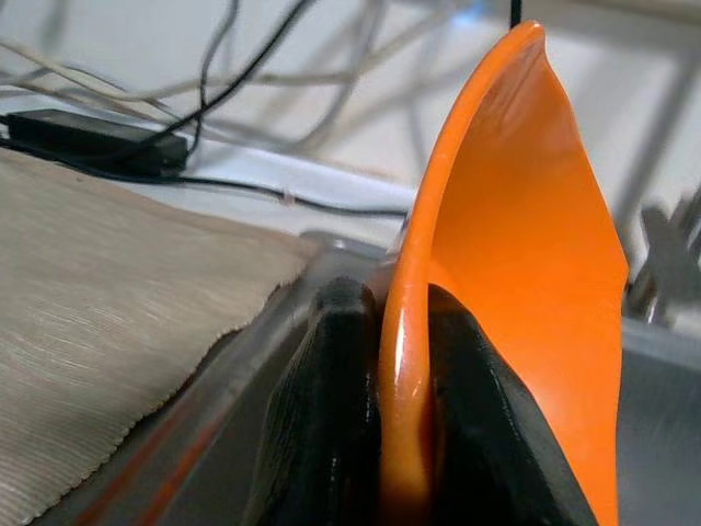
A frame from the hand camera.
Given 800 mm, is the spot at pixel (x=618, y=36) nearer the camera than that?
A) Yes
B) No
A
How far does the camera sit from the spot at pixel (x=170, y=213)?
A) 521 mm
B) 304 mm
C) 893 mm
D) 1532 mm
B
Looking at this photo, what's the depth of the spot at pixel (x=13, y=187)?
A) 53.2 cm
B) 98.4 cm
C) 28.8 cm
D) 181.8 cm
C
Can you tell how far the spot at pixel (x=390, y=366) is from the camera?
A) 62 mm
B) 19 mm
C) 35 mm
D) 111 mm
A
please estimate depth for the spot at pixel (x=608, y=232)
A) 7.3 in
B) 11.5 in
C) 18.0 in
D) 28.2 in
A
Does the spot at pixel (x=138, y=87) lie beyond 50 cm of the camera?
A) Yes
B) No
B
